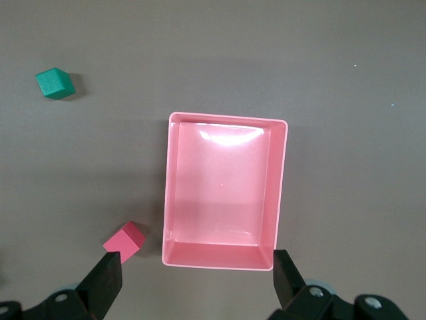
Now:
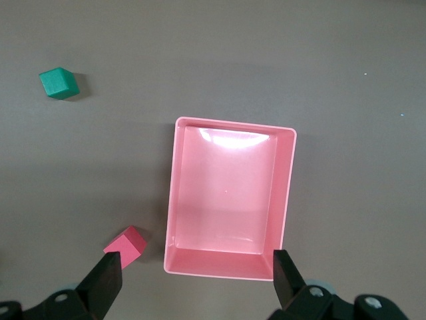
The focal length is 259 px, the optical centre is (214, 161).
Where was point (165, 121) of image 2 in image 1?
[159, 118]
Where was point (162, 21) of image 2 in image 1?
[153, 19]
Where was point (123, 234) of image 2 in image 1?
[122, 229]
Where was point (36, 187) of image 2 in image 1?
[36, 185]
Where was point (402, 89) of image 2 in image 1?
[392, 79]
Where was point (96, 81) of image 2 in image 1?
[91, 80]
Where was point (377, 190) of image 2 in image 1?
[371, 179]
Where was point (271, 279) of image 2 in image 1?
[268, 270]
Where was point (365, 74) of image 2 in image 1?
[355, 65]
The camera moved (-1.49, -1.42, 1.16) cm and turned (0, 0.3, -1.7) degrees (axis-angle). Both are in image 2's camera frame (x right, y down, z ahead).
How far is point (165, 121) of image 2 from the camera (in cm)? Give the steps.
Match in image 1: (159, 118)
Lens distortion: small
With the camera's turn undone = (159, 118) rotated by (0, -0.3, 1.7) degrees = (159, 116)
Shift in x = 159 - 165 = -6 px, too small to triangulate
Depth by eye ≈ 59.5 cm
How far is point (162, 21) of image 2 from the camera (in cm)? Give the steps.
Match in image 1: (153, 19)
Lens distortion: small
With the camera's turn undone = (153, 19) rotated by (0, -0.3, 1.7) degrees = (156, 17)
Shift in x = 156 - 162 = -6 px, too small to triangulate
Depth by eye ≈ 57.3 cm
